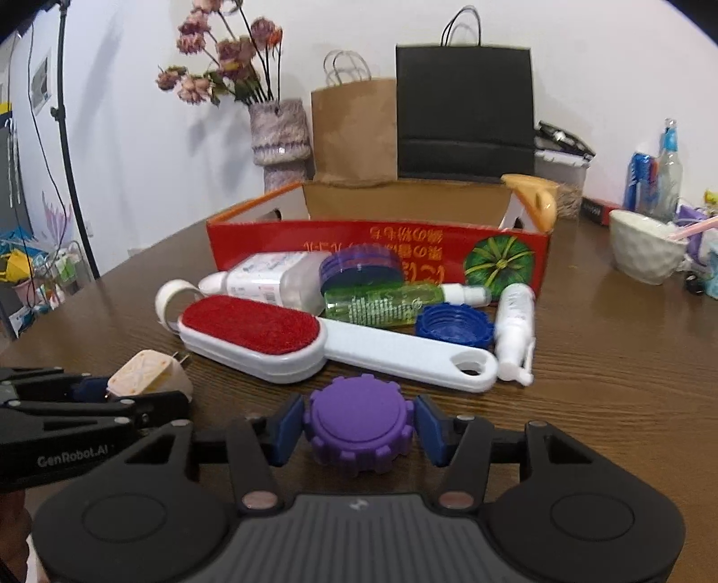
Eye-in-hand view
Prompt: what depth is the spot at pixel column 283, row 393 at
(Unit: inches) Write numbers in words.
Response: eight inches

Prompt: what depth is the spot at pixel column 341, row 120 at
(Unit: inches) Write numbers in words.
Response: twenty-four inches

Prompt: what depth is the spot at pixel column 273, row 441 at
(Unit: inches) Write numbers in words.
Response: four inches

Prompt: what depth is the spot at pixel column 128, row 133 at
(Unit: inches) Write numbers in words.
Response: thirty-four inches

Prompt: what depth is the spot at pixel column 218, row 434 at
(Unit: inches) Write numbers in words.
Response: four inches

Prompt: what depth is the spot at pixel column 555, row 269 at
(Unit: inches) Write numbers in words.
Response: thirteen inches

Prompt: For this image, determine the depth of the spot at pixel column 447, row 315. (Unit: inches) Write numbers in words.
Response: nine inches

